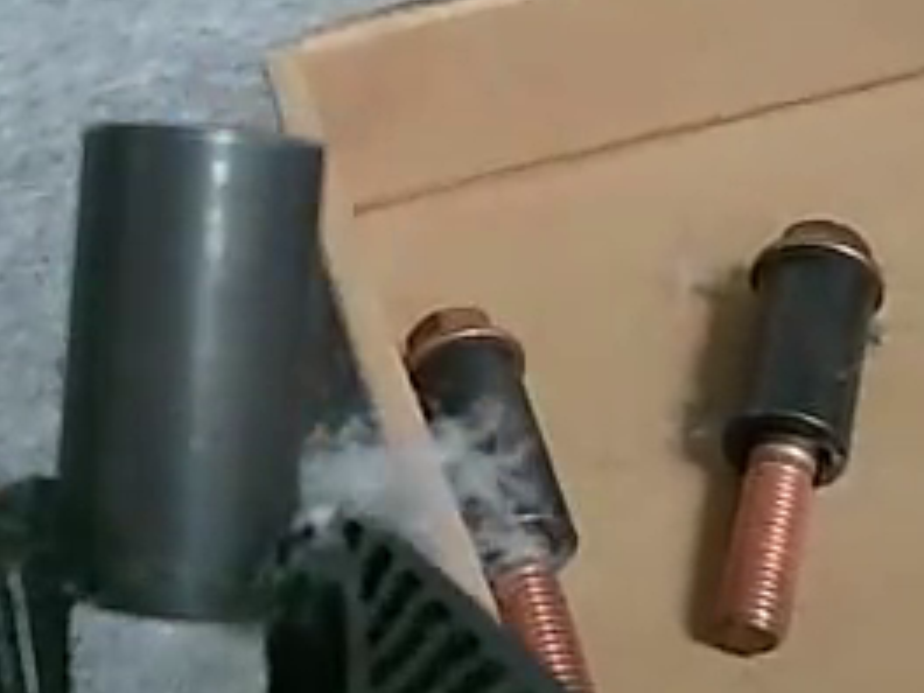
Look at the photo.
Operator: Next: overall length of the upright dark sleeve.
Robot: 3.8 centimetres
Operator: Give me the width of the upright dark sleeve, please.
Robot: 1.9 centimetres
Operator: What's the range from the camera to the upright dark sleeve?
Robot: 12.3 centimetres
